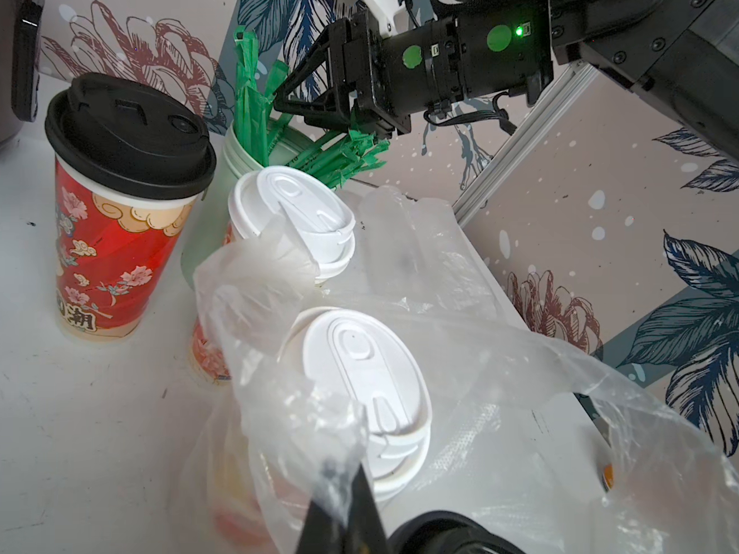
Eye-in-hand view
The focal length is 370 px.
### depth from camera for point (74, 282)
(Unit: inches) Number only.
9.2

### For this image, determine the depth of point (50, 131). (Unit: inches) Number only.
6.8

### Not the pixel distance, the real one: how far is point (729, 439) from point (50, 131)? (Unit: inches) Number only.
32.9

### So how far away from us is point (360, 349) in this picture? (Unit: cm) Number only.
17.8

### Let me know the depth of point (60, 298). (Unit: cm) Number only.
25.4

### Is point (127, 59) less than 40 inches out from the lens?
yes

